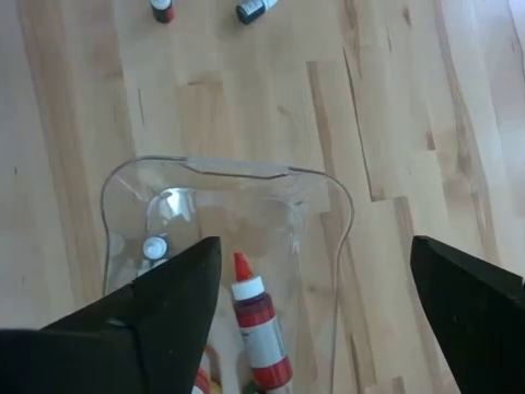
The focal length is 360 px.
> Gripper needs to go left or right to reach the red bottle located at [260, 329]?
Left.
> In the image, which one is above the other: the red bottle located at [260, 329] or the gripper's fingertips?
The gripper's fingertips.
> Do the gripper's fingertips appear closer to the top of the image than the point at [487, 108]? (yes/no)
No.
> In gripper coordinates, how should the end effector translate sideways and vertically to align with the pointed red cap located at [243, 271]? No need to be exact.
Left by 0.05 metres, down by 0.12 metres.
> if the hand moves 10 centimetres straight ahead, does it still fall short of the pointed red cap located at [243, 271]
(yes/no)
Yes.
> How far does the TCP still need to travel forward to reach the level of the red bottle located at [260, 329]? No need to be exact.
About 0.15 metres.
